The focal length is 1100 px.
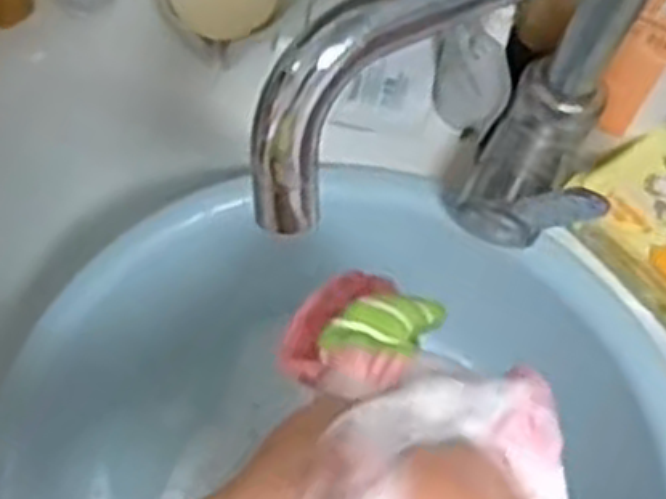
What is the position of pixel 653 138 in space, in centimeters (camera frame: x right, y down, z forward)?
(15.2, -5.5, 55.7)

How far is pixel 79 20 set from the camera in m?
0.585

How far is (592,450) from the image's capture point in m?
0.570

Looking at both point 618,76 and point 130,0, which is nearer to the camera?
point 618,76

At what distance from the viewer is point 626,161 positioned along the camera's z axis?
1.822 ft

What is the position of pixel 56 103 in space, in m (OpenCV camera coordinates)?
(-0.154, -0.081, 0.596)

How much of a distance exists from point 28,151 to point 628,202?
1.019ft

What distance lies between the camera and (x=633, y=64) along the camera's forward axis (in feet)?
1.665

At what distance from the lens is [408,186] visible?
1.960 feet

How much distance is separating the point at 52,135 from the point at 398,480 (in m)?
0.363

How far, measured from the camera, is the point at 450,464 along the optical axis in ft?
1.057

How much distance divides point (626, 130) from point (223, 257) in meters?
0.208

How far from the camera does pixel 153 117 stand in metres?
0.635

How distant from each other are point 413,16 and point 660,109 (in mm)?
212

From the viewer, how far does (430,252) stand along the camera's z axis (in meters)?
0.602

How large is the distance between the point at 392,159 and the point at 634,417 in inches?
6.63

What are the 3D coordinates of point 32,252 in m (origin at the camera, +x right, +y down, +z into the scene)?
(-0.170, 0.003, 0.613)

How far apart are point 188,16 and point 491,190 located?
7.17 inches

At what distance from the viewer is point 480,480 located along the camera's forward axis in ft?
1.058
